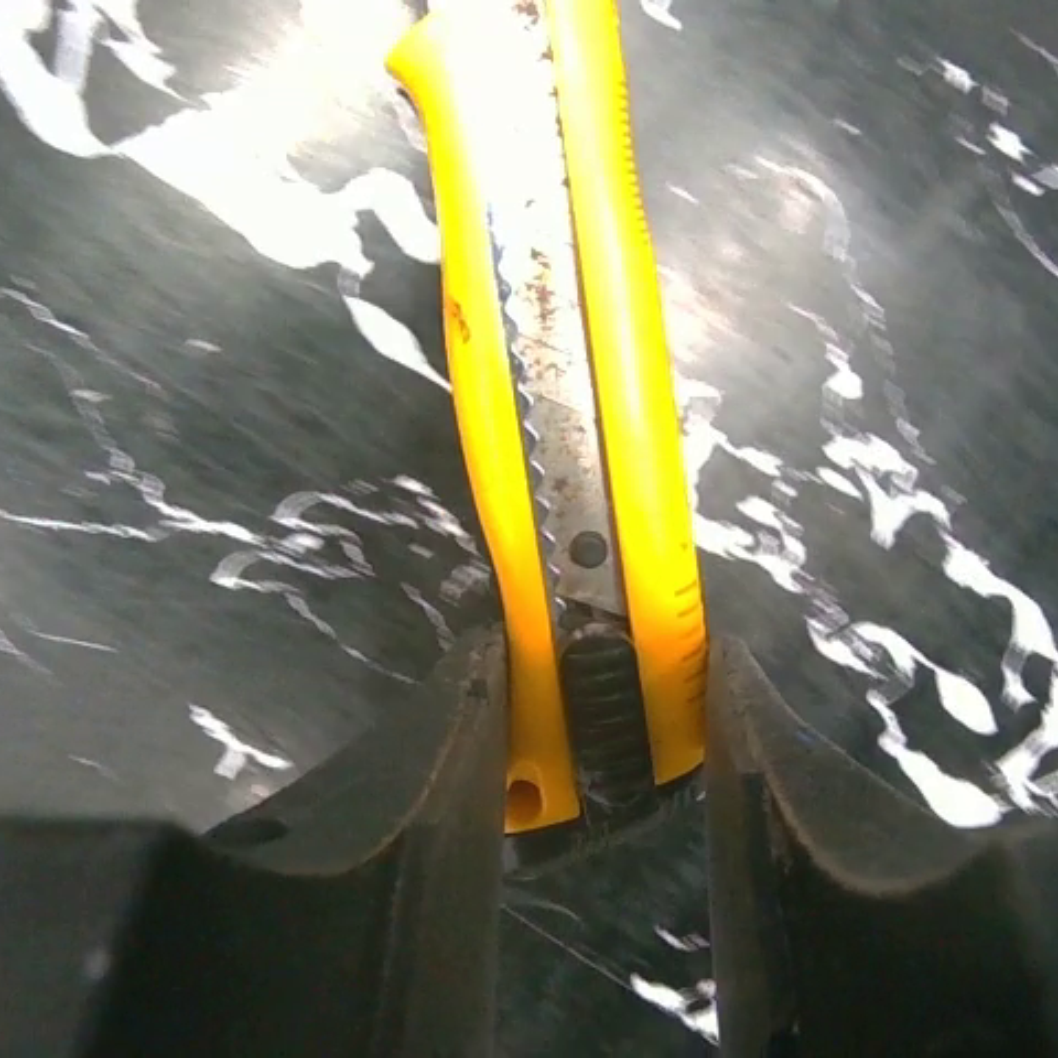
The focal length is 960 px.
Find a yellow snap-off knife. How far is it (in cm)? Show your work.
Location: (505, 67)
Opposite edges: (462, 437), (676, 405)
Apparent size = sqrt((676 - 462)**2 + (437 - 405)**2) = 216 px
True size ~ 2.9 cm
Depth = focal length * true size / apparent size = 960 * 2.9 / 216 = 12.9 cm
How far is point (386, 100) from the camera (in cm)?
12.8
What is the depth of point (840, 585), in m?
0.16
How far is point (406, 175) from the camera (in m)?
0.13
